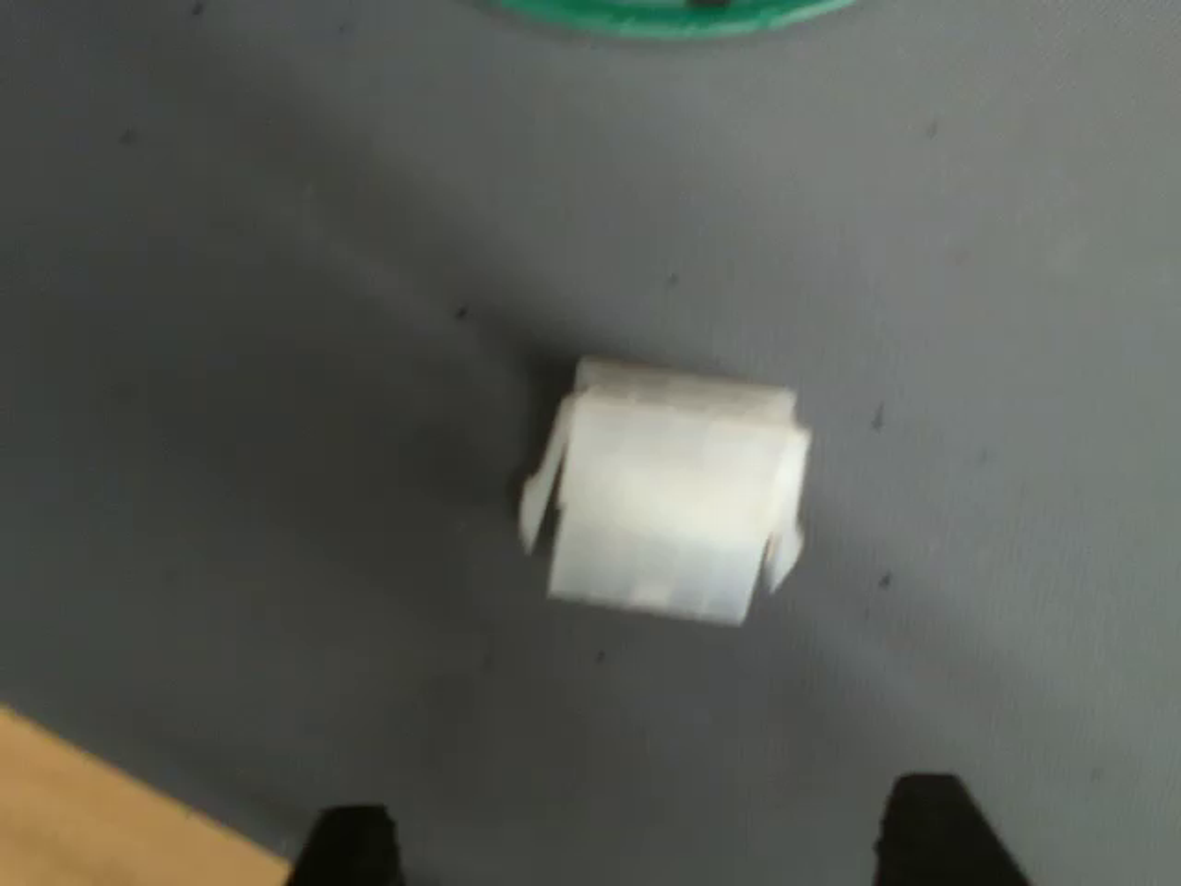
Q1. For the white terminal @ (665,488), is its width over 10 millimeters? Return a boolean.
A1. true

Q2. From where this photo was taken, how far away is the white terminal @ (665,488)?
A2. Depth: 118 millimeters.

